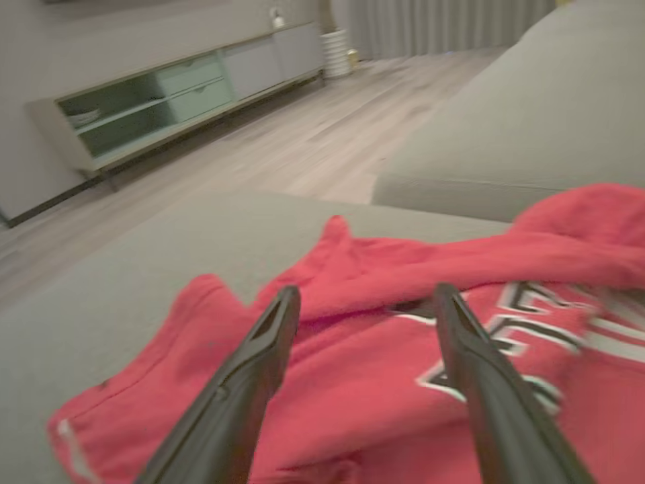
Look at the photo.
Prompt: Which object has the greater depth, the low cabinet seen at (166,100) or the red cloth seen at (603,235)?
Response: the low cabinet

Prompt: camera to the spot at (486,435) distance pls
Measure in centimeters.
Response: 5.9 centimeters

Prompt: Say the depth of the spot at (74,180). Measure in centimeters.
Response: 210.9 centimeters

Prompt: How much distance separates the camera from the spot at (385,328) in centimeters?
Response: 15.8 centimeters

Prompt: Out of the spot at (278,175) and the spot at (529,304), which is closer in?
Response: the spot at (529,304)

